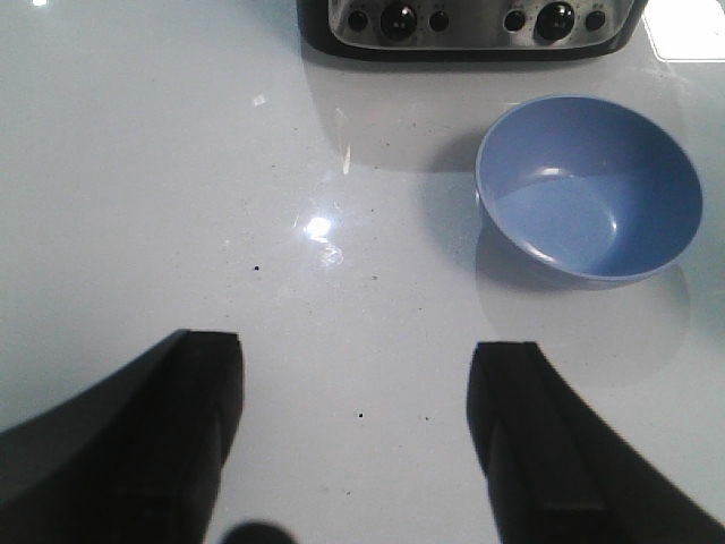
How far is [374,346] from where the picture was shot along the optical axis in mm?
341

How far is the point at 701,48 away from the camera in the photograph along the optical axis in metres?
0.47

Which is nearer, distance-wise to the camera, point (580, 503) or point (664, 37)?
point (580, 503)

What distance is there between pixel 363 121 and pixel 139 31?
212 millimetres

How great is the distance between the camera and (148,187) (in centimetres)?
39.5

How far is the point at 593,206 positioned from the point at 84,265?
0.34 meters

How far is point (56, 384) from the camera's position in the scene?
32.8cm

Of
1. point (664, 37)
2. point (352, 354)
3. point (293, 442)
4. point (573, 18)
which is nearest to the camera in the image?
point (293, 442)

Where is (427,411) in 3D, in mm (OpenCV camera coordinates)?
(37, 96, 322)

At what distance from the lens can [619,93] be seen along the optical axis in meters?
0.44

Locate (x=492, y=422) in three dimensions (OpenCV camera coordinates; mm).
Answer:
(21, 29, 93)

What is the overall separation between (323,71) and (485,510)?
33.5 centimetres

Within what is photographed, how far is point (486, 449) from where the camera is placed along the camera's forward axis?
0.10 m

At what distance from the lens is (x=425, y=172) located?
404 mm

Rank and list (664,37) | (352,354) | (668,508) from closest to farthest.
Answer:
1. (668,508)
2. (352,354)
3. (664,37)

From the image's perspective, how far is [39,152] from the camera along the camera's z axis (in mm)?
410

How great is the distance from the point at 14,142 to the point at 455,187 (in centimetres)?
32.7

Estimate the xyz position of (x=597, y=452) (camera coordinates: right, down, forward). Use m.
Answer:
(0.033, 0.029, 0.080)

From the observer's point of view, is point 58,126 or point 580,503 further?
point 58,126

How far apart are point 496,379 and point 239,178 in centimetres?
33.1

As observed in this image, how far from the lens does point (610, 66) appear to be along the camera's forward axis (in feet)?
1.50

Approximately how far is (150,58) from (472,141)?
27.0cm
